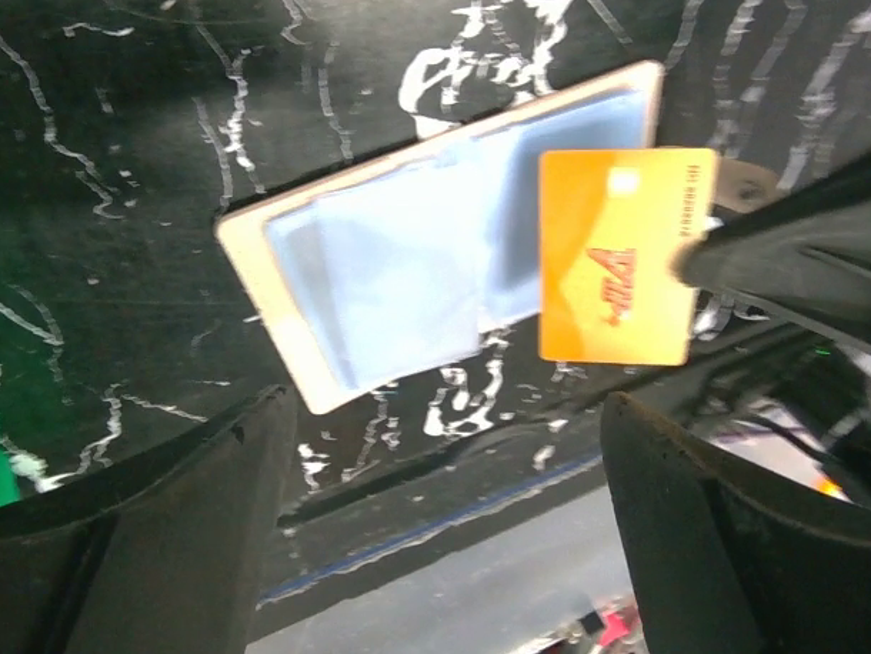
Is it untrue that the orange card at [618, 254] is not left of the blue card at [390, 262]?
=> No.
If a cursor moved straight across the picture from right to left, would it pass the blue card at [390, 262] before the orange card at [618, 254]?
=> No.
